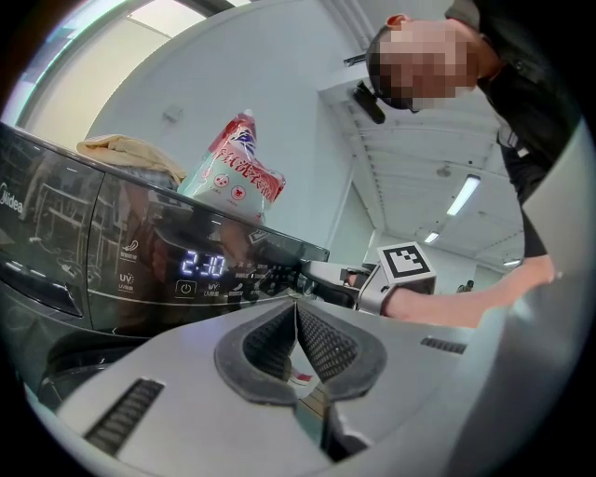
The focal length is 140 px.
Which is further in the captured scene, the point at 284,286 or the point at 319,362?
the point at 284,286

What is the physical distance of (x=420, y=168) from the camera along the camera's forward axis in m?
1.815

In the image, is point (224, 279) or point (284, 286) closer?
point (224, 279)

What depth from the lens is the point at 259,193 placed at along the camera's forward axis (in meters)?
0.245

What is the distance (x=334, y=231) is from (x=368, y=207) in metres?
2.138

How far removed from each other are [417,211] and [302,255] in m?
4.306

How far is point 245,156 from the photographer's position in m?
0.225

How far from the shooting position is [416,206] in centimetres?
290.0

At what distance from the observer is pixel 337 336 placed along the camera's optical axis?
0.062 metres

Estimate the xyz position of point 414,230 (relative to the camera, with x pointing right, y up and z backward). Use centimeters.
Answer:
(416.6, 16.9, -414.2)

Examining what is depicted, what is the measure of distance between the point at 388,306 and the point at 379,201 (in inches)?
157.67

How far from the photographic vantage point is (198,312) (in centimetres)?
11.8

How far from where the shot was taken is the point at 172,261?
94 mm

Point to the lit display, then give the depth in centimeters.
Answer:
(201, 263), 11.4 centimeters

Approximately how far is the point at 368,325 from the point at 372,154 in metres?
2.820

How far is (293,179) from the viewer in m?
1.243

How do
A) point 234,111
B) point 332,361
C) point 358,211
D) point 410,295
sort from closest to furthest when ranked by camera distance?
point 332,361 → point 410,295 → point 234,111 → point 358,211

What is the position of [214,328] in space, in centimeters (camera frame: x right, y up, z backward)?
(-4.6, -5.2, -6.3)
